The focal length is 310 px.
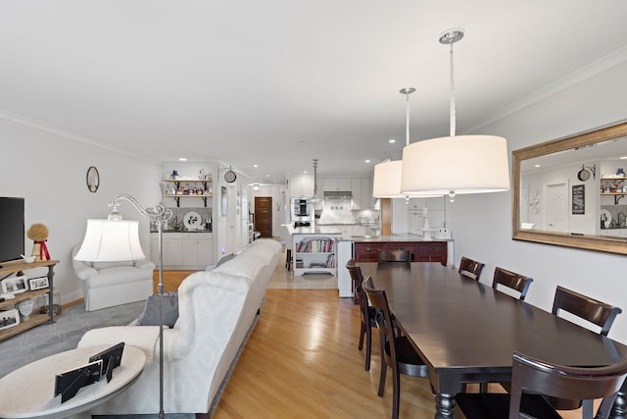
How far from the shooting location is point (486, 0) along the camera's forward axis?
63.9 inches

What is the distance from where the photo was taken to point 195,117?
3.70m

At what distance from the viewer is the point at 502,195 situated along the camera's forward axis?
11.9ft

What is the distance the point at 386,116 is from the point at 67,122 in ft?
12.9

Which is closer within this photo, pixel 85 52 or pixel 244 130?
pixel 85 52

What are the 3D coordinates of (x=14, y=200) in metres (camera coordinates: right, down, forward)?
(-3.43, -0.10, 3.58)

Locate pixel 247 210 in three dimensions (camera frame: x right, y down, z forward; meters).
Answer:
(-2.18, 0.03, 10.32)

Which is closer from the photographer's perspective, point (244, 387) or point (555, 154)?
point (244, 387)

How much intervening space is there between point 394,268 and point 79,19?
3.10 metres

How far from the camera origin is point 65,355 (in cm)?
173

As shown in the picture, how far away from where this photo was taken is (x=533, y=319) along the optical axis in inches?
67.8

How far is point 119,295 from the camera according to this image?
4.43 metres

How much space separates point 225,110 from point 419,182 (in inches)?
96.2

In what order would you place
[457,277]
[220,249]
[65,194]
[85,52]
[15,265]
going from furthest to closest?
[220,249] > [65,194] > [15,265] > [457,277] > [85,52]

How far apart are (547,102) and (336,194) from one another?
20.4 ft

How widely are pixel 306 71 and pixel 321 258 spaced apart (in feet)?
14.4

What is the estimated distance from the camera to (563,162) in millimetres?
2766

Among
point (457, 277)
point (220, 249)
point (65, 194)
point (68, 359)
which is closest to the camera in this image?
point (68, 359)

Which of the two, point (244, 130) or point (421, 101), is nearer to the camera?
point (421, 101)

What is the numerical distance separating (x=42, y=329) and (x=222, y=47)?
12.5 feet

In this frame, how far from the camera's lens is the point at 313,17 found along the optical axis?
175 cm

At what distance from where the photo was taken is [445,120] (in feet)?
12.7

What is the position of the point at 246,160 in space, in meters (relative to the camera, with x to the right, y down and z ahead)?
(-1.48, -1.08, 6.88)
